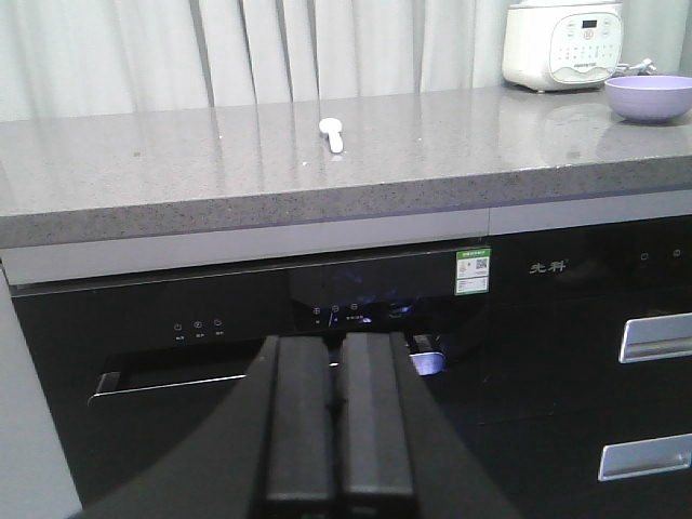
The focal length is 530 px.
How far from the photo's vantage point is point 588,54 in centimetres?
104.8

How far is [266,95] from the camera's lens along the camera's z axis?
1.202 m

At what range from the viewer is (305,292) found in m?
0.681

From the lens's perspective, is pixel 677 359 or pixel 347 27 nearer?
pixel 677 359

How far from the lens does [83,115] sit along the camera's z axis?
1.188 metres

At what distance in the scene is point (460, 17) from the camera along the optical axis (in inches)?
46.64

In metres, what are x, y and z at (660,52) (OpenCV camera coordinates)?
(0.763, -0.433, 1.255)

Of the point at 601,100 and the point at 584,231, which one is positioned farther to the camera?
the point at 601,100

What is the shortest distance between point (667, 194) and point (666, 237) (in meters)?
0.066

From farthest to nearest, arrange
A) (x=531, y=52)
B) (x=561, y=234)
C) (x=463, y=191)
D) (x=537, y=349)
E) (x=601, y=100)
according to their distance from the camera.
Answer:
(x=531, y=52)
(x=601, y=100)
(x=537, y=349)
(x=561, y=234)
(x=463, y=191)

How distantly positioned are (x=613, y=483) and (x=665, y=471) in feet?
0.307

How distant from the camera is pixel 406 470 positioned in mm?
75

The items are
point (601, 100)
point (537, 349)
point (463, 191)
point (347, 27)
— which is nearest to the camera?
point (463, 191)

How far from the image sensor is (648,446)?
877mm

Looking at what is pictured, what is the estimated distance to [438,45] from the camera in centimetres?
119.5

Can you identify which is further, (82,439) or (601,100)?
(601,100)

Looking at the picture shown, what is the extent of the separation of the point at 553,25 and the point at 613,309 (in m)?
0.576

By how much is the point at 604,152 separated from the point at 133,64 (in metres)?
0.956

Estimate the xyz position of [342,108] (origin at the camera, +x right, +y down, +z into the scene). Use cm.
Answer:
(1.7, -26.4, 109.5)

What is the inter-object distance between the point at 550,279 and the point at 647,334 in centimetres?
19.0

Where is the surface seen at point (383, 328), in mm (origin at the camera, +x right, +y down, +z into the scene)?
(67, 122, 718)

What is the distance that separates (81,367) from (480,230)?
0.534m

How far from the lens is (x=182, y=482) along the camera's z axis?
0.223 feet
